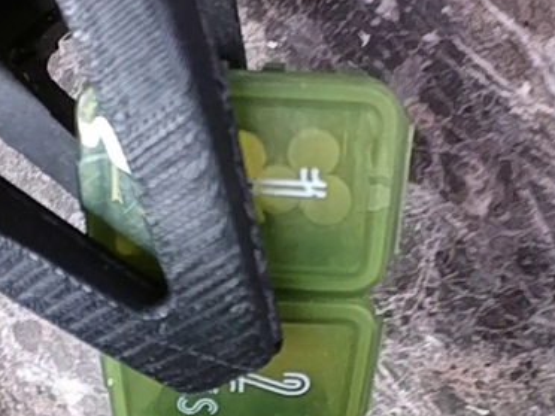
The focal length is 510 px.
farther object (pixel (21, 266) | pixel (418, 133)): pixel (418, 133)
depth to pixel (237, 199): 5.4 centimetres
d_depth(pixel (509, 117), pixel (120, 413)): 9.8 centimetres
